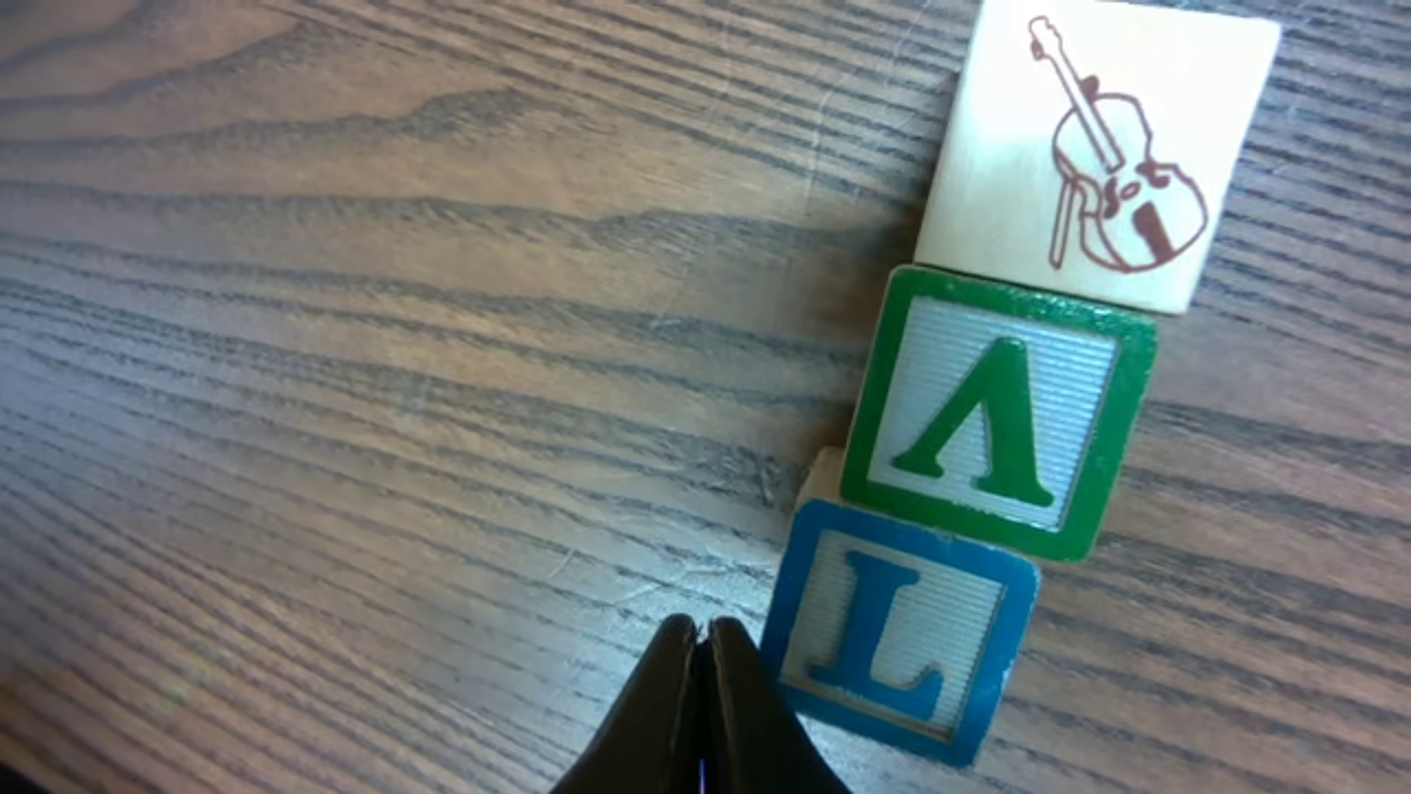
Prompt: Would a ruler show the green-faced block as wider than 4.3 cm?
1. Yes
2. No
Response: 2

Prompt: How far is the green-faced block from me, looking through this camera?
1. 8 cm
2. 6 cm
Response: 1

